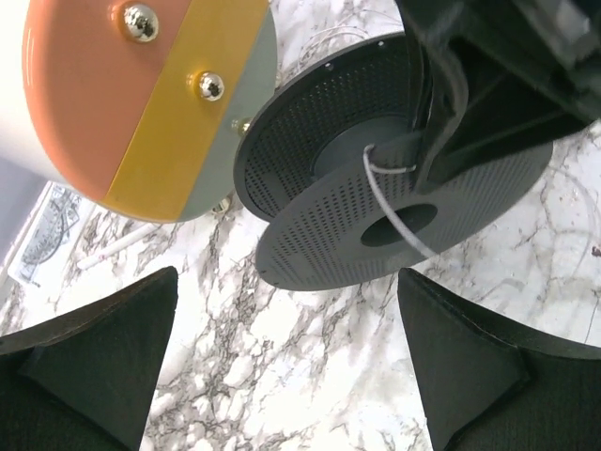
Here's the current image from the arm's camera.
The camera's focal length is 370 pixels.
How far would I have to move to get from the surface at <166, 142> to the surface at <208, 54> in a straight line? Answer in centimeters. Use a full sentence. The direct distance between the surface at <166, 142> and the surface at <208, 54> works out to 7.6cm.
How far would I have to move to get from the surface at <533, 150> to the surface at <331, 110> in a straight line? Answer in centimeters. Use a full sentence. The direct distance between the surface at <533, 150> and the surface at <331, 110> works out to 12.0cm.
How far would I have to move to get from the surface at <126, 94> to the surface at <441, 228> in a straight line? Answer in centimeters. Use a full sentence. The direct distance between the surface at <126, 94> and the surface at <441, 228> works out to 23.1cm.
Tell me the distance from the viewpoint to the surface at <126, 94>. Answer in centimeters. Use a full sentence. The distance between the lens and the surface at <126, 94> is 23.2cm.
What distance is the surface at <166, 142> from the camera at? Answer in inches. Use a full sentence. Relative to the camera, the surface at <166, 142> sits at a depth of 10.8in.
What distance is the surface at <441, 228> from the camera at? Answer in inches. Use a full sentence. The estimated depth of the surface at <441, 228> from the camera is 10.4in.
